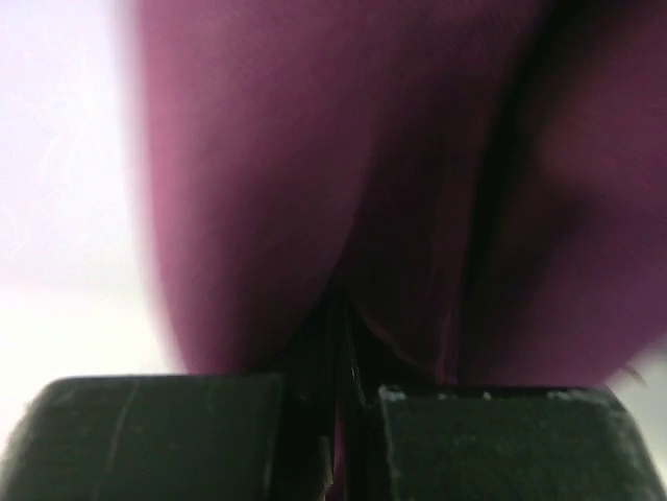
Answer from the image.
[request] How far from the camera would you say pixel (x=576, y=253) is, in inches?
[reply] 4 inches.
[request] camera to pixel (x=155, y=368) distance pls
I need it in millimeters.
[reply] 776 millimeters.
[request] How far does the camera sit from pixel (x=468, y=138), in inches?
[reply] 5 inches.
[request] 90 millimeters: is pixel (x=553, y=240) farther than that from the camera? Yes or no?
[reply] Yes.
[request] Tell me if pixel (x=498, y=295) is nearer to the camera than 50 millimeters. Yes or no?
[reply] No.
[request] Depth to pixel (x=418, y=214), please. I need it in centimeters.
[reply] 13 centimeters.
